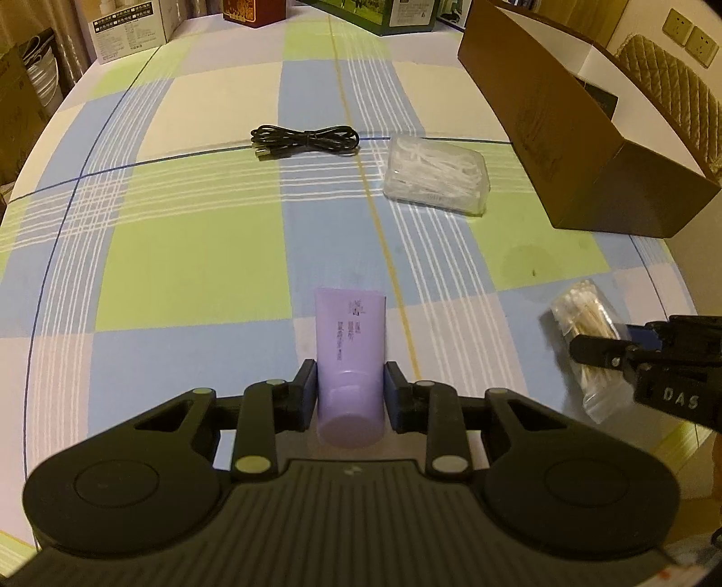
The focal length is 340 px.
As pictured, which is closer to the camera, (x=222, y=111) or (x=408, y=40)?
(x=222, y=111)

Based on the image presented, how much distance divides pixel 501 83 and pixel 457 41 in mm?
233

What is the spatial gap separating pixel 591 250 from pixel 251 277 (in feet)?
0.993

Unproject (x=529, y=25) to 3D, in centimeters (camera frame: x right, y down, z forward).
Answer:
(27.0, -39.6, 34.1)

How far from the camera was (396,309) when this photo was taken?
0.217m

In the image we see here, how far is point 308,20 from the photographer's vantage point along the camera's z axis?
0.437 metres

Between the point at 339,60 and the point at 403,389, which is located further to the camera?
the point at 339,60

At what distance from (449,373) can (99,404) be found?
228mm

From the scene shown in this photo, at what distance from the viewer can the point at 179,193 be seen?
0.247 meters

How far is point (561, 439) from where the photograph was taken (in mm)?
61

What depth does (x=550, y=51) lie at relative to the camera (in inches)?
14.84

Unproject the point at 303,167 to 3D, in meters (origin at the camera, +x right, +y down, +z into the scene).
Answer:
(-0.041, -0.100, 0.271)

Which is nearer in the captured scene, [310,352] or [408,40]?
[310,352]

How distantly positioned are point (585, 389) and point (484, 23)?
0.433 m

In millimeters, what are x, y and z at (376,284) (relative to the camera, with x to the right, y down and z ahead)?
(16, -1, 224)

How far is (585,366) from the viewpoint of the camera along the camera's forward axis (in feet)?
0.566

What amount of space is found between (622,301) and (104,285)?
1.439 feet

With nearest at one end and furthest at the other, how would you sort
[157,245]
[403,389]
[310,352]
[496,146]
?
[403,389] < [310,352] < [157,245] < [496,146]

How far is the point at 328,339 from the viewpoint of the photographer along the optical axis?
0.494 feet

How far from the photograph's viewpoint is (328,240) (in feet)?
0.779

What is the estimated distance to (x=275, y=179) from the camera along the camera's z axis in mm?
262

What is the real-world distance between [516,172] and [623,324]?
19.2 centimetres

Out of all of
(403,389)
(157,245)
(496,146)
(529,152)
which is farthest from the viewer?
(496,146)
